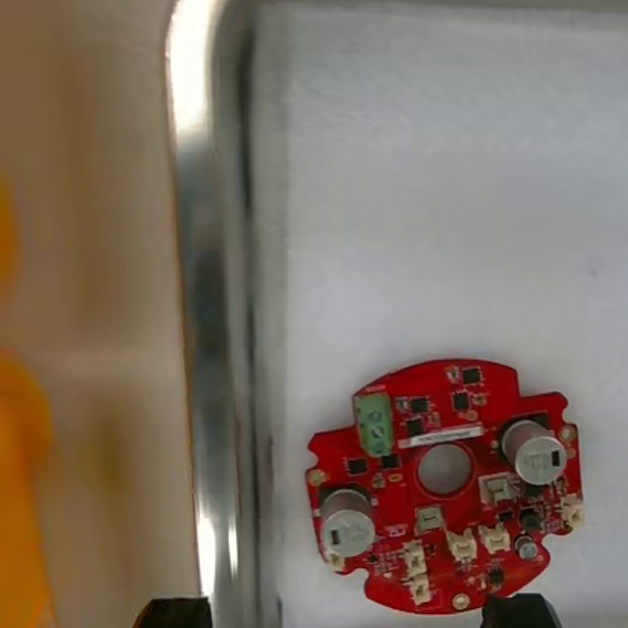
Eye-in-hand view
The span of the round red circuit board from edge to edge is 9.1 cm.
Looking at the round red circuit board and the metal tray, the camera sits closer to the metal tray.
